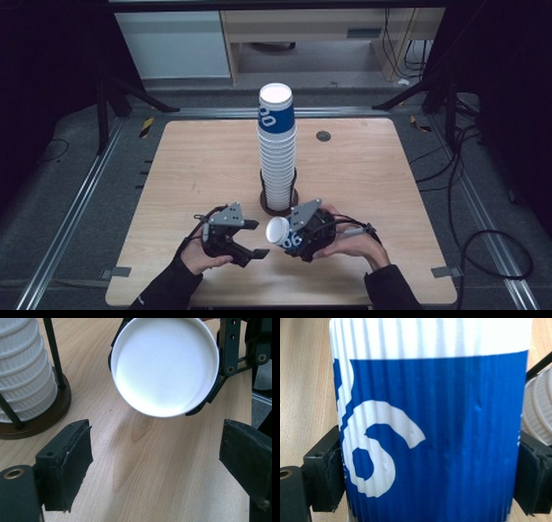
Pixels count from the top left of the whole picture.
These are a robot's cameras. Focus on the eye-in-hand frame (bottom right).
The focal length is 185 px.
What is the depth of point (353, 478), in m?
0.064
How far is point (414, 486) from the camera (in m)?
0.055
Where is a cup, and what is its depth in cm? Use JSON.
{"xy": [430, 416], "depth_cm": 4.9}
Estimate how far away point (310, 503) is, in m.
0.066
